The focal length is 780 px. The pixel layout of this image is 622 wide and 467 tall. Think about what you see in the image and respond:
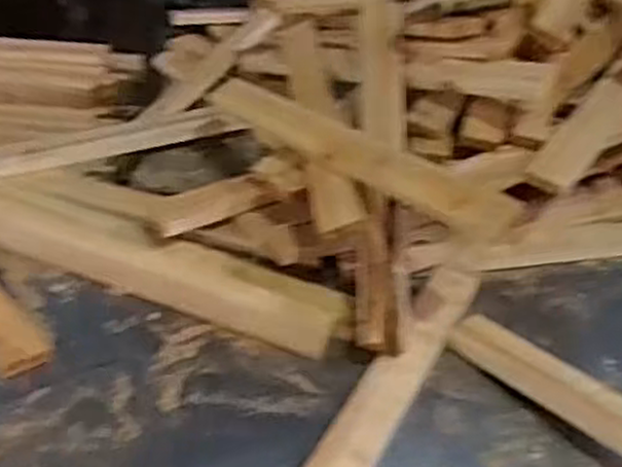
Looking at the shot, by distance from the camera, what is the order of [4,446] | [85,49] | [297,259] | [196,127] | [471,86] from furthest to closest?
[85,49] > [196,127] > [471,86] > [297,259] > [4,446]

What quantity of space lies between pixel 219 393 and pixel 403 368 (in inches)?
7.48

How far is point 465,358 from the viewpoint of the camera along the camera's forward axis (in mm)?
868

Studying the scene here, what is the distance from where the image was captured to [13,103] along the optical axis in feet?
4.60

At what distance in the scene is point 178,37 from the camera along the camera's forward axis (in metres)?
1.47

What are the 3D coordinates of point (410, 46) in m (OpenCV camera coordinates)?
(0.130, -0.244, 1.016)

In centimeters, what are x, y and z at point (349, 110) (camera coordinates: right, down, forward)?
(5.2, -16.7, 105.8)

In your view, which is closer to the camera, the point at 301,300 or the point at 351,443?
the point at 351,443

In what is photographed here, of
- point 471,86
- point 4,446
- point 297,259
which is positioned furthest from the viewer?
point 471,86

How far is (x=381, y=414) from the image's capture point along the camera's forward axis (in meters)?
0.76

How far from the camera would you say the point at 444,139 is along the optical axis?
97.5cm

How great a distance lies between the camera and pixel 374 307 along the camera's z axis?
827mm

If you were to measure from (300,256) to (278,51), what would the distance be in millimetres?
432

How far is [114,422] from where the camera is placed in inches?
29.07

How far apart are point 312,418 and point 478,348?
0.21 metres

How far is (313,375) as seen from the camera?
32.25 inches

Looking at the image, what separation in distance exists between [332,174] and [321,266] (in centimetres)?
12.6

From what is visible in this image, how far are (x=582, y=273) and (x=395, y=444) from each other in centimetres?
42.3

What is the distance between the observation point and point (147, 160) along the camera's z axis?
3.731ft

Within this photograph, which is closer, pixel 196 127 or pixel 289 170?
pixel 289 170

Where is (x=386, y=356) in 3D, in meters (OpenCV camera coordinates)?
(0.078, 0.128, 0.808)

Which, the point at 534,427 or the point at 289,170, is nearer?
the point at 534,427

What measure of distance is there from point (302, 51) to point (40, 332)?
54.5cm
